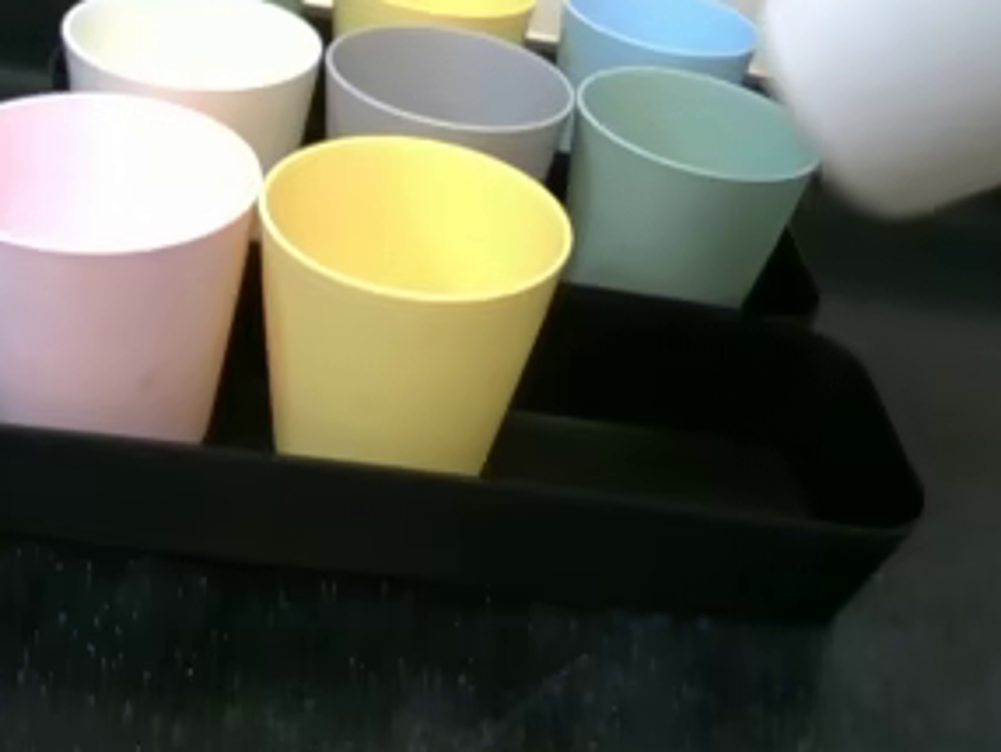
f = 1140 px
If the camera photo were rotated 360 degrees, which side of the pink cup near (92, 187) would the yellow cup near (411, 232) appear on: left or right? Right
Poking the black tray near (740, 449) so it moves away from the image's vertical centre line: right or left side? Left
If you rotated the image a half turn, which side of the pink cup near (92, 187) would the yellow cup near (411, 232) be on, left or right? Left
